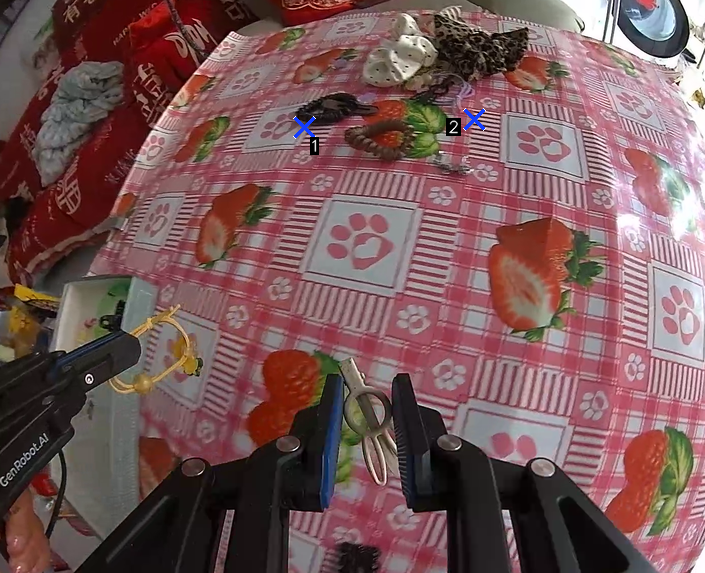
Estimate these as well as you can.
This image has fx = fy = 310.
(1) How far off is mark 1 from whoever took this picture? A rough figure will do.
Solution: Roughly 283 mm.
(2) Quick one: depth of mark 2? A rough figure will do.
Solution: 232 mm from the camera.
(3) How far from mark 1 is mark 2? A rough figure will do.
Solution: Just about 163 mm.
